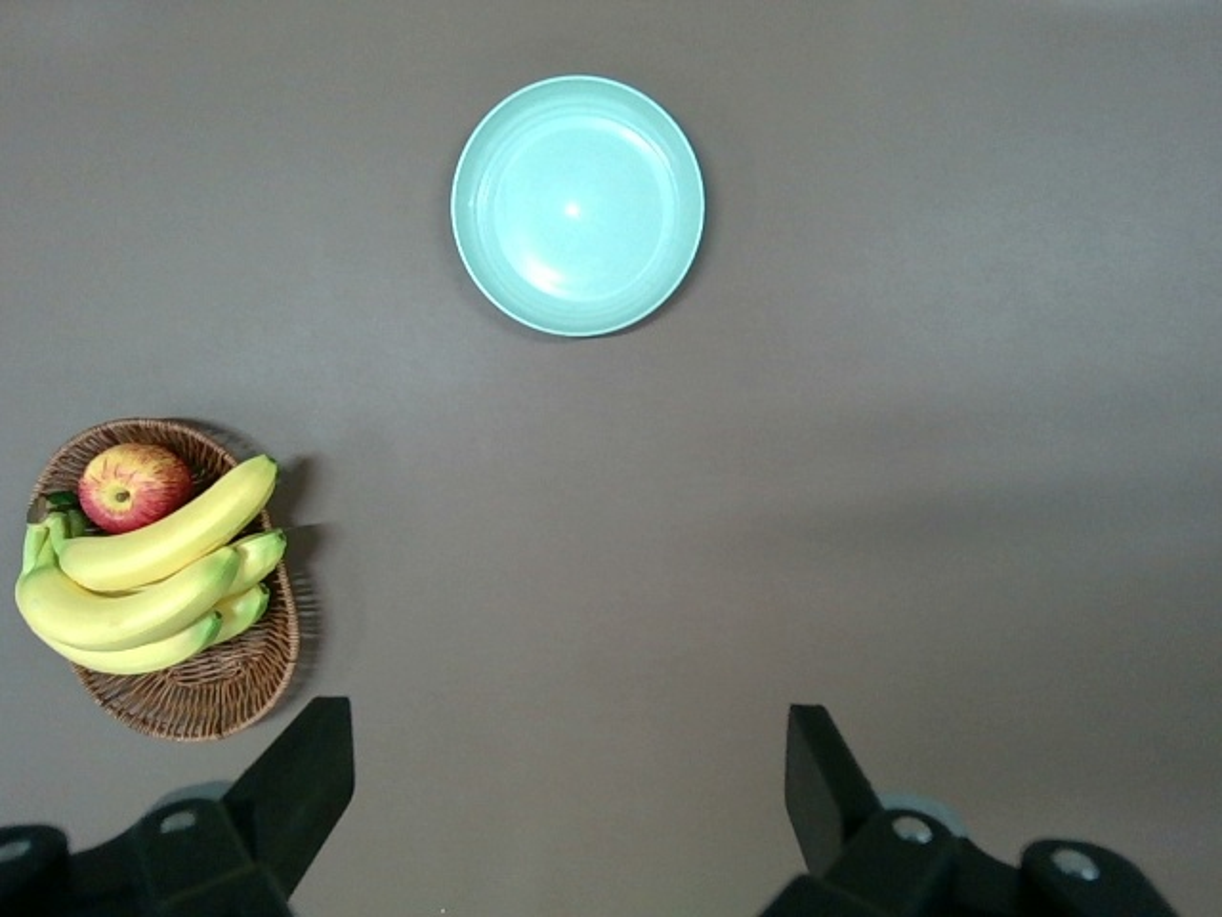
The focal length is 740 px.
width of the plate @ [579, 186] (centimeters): 19.8
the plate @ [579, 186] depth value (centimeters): 59.7
